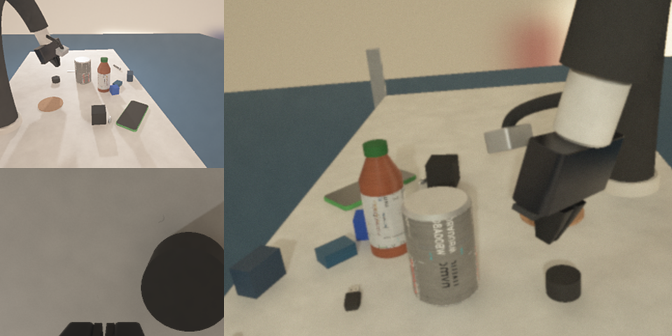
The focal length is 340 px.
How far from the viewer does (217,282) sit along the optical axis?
0.430ft

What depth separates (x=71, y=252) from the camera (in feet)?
0.55

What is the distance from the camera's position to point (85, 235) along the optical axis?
0.16 metres

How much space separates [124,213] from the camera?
6.10 inches

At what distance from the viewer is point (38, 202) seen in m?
0.16

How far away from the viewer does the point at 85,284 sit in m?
0.17

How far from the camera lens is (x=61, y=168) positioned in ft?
0.51
